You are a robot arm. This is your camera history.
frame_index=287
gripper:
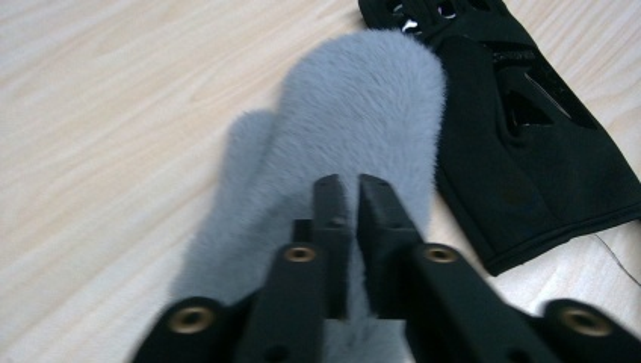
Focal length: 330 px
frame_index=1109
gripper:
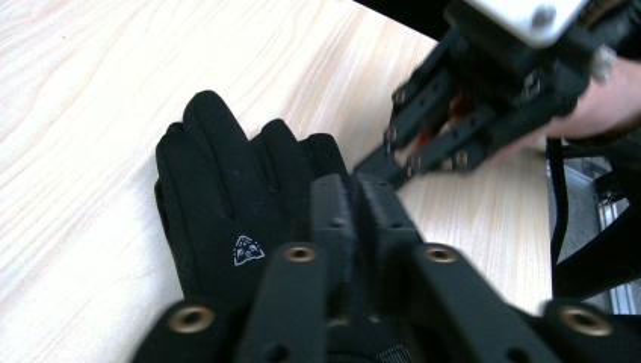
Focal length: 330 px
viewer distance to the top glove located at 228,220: 17.4 cm
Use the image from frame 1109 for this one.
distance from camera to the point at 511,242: 24.2 cm
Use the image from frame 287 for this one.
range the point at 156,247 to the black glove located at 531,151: 18.2 cm
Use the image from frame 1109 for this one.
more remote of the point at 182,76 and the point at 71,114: the point at 182,76
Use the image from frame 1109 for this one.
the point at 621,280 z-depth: 37.8 cm
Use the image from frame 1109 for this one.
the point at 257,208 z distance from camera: 18.3 cm
